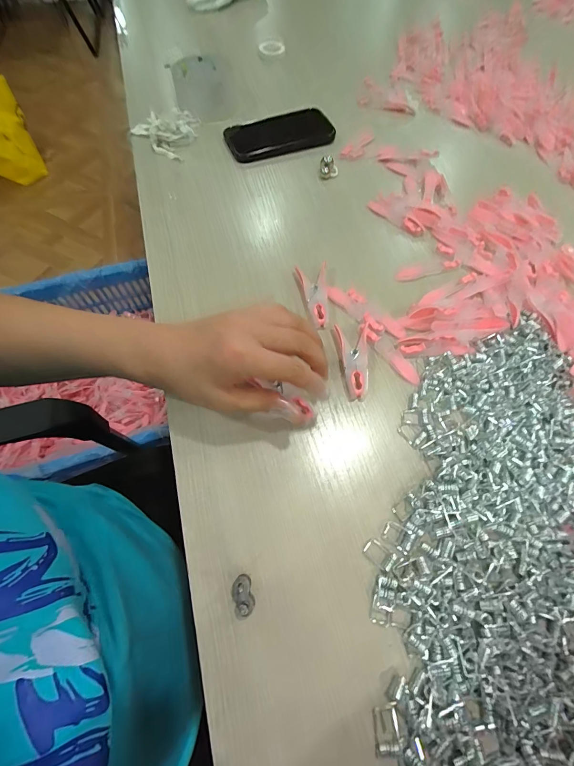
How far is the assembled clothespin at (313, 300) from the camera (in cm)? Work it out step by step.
Edge pixels: (321, 264), (326, 326)
Actual size ≈ 6.5 cm
Size in pixels = √((326 - 321)² + (326 - 264)²) = 62 px
Focal length ≈ 330 px
Depth = focal length · actual size / size in pixels = 330 · 6.5 / 62 = 34.6 cm
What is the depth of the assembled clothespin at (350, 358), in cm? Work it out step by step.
Edge pixels: (337, 324), (351, 401)
Actual size ≈ 7.4 cm
Size in pixels = √((351 - 337)² + (401 - 324)²) = 78 px
Depth = focal length · actual size / size in pixels = 330 · 7.4 / 78 = 31.3 cm
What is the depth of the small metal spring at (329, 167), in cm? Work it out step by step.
Edge pixels: (328, 154), (328, 179)
Actual size ≈ 3.3 cm
Size in pixels = 179 - 154 = 25 px
Depth = focal length · actual size / size in pixels = 330 · 3.3 / 25 = 43.6 cm
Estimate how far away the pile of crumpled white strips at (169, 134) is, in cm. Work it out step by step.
Edge pixels: (132, 127), (181, 160)
Actual size ≈ 8.3 cm
Size in pixels = √((181 - 132)² + (160 - 127)²) = 59 px
Depth = focal length · actual size / size in pixels = 330 · 8.3 / 59 = 46.4 cm
